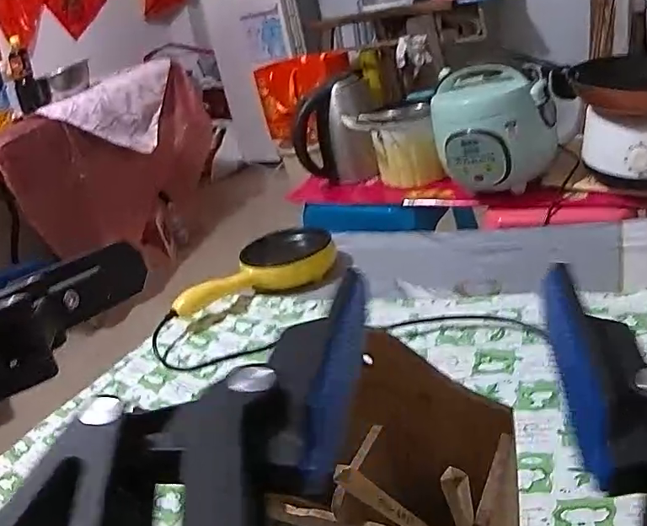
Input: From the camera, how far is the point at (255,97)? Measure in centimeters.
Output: The depth is 260.9 cm.
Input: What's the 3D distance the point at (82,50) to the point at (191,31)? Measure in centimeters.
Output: approx 71.7 cm
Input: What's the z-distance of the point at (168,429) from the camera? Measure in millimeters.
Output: Depth: 91 mm.
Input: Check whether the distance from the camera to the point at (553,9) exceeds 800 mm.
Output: Yes
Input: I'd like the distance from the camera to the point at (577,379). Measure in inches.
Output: About 3.7 in from the camera.
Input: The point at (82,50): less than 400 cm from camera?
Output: Yes
